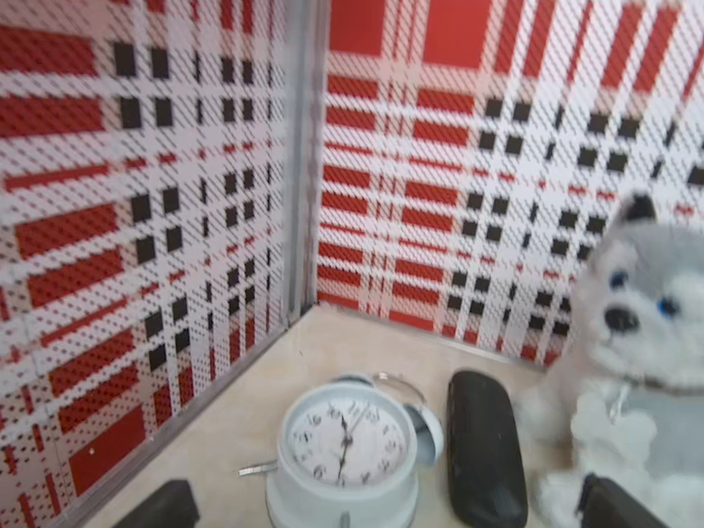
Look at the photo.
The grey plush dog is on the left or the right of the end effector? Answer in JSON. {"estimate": "right"}
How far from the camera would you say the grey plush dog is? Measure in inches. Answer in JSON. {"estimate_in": 10.1}
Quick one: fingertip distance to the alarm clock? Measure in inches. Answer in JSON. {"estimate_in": 8.7}
